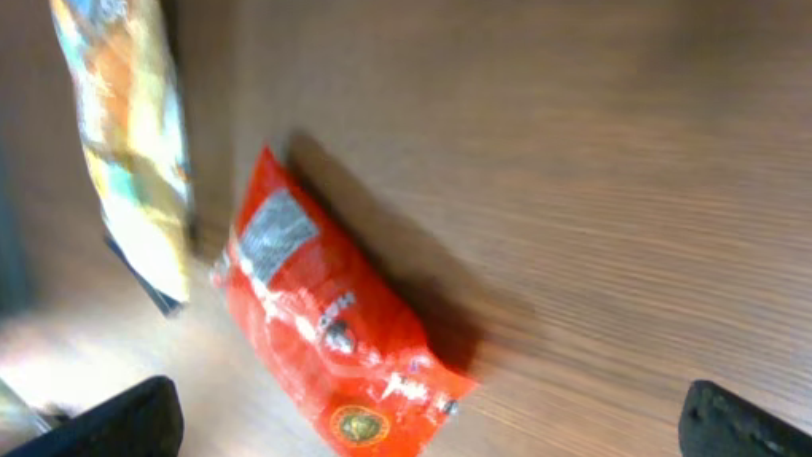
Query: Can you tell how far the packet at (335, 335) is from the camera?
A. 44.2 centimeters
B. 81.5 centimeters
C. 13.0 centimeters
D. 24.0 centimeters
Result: D.
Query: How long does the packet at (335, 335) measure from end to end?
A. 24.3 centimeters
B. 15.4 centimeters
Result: B.
